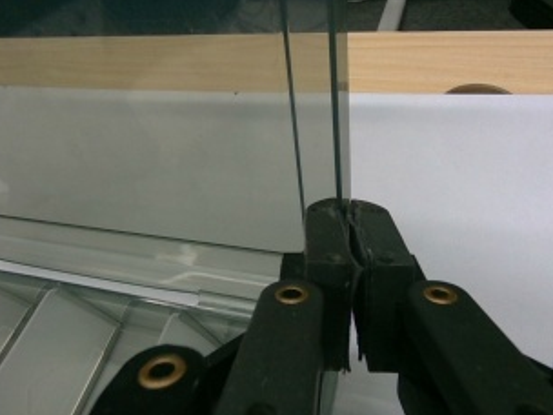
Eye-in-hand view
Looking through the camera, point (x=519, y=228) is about 0.156 metres away.
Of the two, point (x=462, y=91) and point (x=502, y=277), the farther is point (x=462, y=91).
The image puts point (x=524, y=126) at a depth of 0.183 metres.
